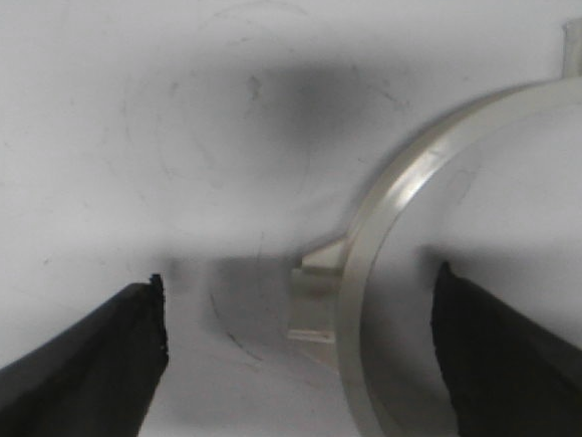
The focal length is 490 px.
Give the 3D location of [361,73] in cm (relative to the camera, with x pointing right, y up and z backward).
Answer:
(1.9, 3.9, -13.3)

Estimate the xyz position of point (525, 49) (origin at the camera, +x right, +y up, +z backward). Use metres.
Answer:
(0.062, 0.045, -0.130)

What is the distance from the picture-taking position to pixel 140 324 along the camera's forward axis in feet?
0.344

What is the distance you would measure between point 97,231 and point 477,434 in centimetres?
10.9

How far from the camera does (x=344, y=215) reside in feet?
0.454

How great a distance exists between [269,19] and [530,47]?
70 mm

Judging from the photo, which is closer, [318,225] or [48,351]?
[48,351]

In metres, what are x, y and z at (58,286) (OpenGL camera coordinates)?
(-0.067, -0.020, -0.145)

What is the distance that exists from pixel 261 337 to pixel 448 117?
81 mm

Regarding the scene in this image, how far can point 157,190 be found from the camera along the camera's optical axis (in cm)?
14.0

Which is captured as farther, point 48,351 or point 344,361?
point 344,361

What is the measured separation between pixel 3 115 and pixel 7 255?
0.040 metres

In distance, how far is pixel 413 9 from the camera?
130 millimetres

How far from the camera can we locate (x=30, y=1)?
13.5 cm

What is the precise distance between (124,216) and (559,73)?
0.411 feet

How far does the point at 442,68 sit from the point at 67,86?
103mm

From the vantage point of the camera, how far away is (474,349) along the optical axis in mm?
102

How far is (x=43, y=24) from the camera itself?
136 mm

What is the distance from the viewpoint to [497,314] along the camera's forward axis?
9.5 cm

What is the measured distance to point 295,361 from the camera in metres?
0.145

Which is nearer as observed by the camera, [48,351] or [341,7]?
[48,351]
